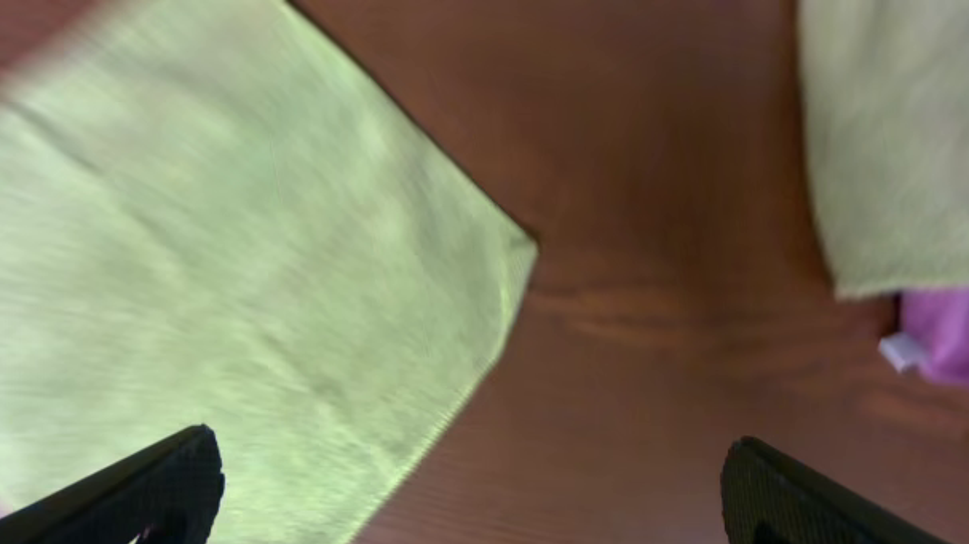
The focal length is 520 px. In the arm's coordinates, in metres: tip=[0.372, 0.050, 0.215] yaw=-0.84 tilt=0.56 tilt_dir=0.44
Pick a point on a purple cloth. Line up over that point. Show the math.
Purple cloth: at (942, 318)
Where the gripper would land: (404, 380)
Offset right in the picture ≈ 0.360 m
Offset up in the picture ≈ 0.040 m
Picture right, in the arm's axes = (cos(yaw), sin(yaw)) = (cos(-0.84), sin(-0.84)) = (0.667, -0.745)
Picture up, in the arm's axes = (-sin(yaw), cos(yaw)) = (0.745, 0.667)
Move = offset right · picture right + offset up · picture up = 0.360 · (0.667, -0.745) + 0.040 · (0.745, 0.667) = (0.270, -0.242) m
Goal = tip + move = (0.372, 0.050) + (0.270, -0.242) = (0.642, -0.192) m
Distance to move = √(0.270² + (-0.242)²) = 0.363 m
Lined up to begin with (within 0.02 m)? 0.363 ≥ 0.02, so no
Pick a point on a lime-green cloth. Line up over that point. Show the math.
Lime-green cloth: at (246, 268)
Where the gripper would land: (404, 380)
Offset right in the picture ≈ -0.091 m
Offset up in the picture ≈ 0.064 m
Picture right, in the arm's axes = (cos(yaw), sin(yaw)) = (cos(-0.84), sin(-0.84)) = (0.667, -0.745)
Picture up, in the arm's axes = (-sin(yaw), cos(yaw)) = (0.745, 0.667)
Move = offset right · picture right + offset up · picture up = -0.091 · (0.667, -0.745) + 0.064 · (0.745, 0.667) = (-0.013, 0.110) m
Goal = tip + move = (0.372, 0.050) + (-0.013, 0.110) = (0.359, 0.160) m
Distance to move = √((-0.013)² + 0.110²) = 0.111 m
Lined up to begin with (within 0.02 m)? 0.111 ≥ 0.02, so no
